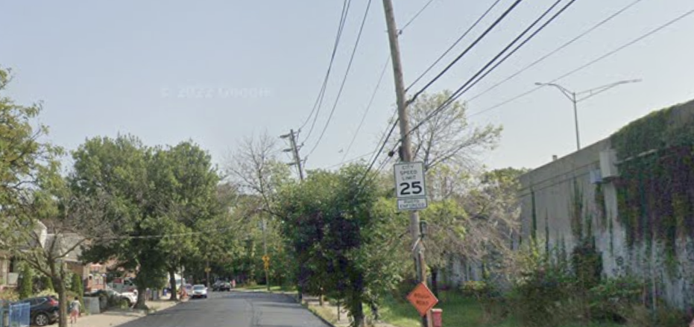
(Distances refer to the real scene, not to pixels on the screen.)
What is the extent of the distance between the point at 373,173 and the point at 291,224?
3789mm

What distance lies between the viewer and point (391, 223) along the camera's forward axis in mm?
32027

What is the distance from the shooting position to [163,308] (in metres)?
58.6

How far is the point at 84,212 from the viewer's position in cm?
4615

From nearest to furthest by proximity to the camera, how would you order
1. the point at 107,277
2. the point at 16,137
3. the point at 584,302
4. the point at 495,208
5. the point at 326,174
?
1. the point at 16,137
2. the point at 584,302
3. the point at 326,174
4. the point at 495,208
5. the point at 107,277

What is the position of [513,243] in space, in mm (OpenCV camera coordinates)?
(7818, 3829, 40873)

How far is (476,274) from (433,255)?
10.5 metres

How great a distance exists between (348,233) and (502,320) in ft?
20.5

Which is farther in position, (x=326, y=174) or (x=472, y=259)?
(x=472, y=259)

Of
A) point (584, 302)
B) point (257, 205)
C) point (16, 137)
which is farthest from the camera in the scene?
point (257, 205)

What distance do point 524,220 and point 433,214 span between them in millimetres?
4564

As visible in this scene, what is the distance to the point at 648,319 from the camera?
23.2 metres

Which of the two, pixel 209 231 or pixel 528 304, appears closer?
pixel 528 304

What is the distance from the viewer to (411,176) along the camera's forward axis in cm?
2008

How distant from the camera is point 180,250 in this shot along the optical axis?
5347 cm

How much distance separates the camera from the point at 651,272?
25112 millimetres

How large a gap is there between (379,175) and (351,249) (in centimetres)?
757

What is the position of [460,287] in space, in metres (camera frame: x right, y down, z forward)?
(6.64, 7.43, 51.00)

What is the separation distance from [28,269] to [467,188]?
24865 millimetres

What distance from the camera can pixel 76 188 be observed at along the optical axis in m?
55.3

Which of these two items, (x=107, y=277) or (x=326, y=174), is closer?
(x=326, y=174)

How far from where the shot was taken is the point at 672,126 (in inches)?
945

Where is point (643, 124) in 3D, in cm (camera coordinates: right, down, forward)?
(857, -120, 2530)
